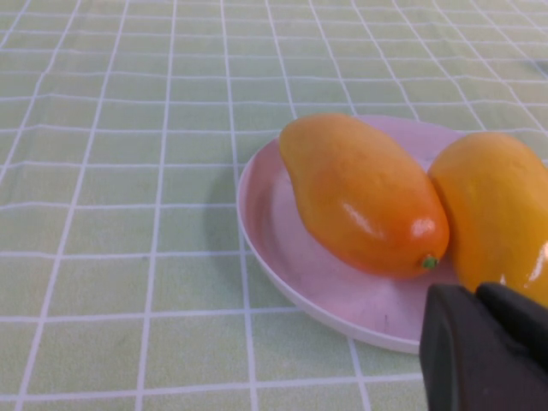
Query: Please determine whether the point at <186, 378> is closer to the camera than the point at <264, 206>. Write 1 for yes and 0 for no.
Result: 1
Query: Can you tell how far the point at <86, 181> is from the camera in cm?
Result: 33
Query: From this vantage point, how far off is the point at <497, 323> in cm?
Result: 9
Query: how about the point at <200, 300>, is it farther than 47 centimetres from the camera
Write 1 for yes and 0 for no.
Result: 0
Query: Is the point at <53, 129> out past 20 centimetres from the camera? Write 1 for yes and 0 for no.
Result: 1
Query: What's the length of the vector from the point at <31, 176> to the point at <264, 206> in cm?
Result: 15
